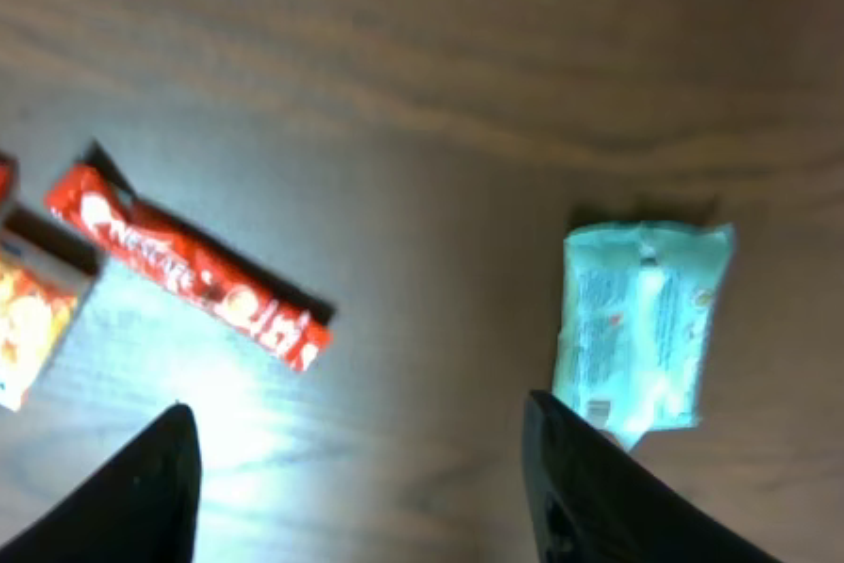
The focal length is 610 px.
Prompt: If the right half of the photo were blacked out, could you still see the red snack bag located at <136, 230>?
Response: Yes.

Prompt: From which side should air be blown at the green glove package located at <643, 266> to move it away from the photo's middle, right or left?
Response: Left.

Prompt: A puck slides from the red snack bag located at <136, 230> horizontally toward the left border of the image. Will it go over the image's central vertical line?
Response: No.

Prompt: Is the strip of image to the left of the green glove package wider than the strip to its right?
Response: Yes.

